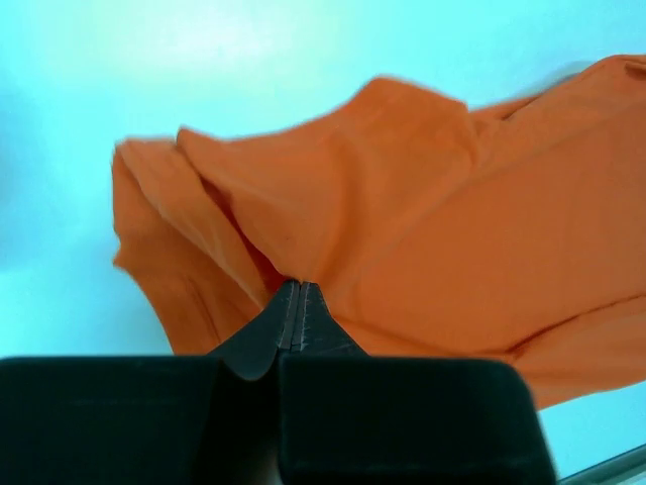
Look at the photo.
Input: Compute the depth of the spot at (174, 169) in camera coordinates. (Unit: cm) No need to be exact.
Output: Approximately 21 cm.
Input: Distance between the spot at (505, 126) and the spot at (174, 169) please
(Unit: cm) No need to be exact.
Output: I'd say 20 cm.
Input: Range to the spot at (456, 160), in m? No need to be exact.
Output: Maybe 0.24 m.
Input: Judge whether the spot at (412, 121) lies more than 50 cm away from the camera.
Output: no
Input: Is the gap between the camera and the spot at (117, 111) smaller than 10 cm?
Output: no
